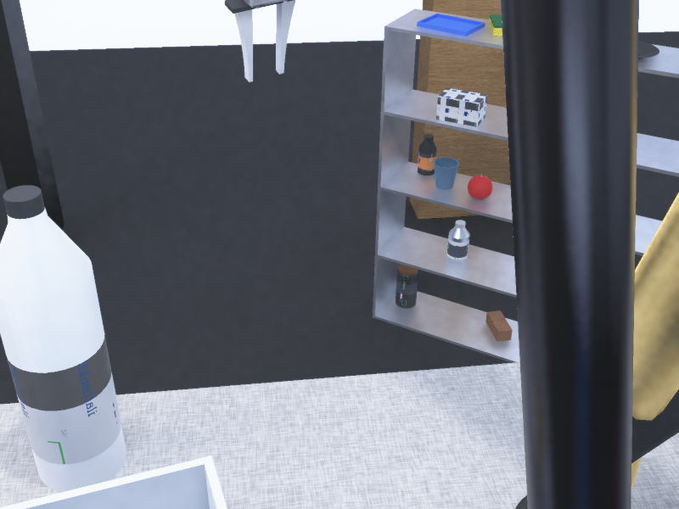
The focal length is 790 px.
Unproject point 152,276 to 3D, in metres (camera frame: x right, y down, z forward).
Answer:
(-0.662, 0.080, 2.809)

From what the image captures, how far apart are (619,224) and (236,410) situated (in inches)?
23.82

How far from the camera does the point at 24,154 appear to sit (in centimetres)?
271.0

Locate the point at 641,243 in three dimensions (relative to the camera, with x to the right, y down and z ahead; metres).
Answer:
(0.797, -0.028, 2.098)

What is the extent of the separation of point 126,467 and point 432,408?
33.6cm

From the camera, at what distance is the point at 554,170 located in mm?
356

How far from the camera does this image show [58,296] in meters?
0.671

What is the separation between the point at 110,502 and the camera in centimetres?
70.7

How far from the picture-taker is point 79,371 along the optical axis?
71.9 cm

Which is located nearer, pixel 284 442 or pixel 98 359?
pixel 98 359

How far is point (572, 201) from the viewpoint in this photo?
359 mm

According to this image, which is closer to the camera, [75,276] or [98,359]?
[75,276]

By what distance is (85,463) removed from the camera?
771 mm

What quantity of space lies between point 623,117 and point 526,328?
11.8 centimetres

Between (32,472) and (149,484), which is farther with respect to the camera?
(32,472)

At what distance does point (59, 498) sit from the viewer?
2.253 ft

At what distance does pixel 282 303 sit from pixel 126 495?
6.478 feet

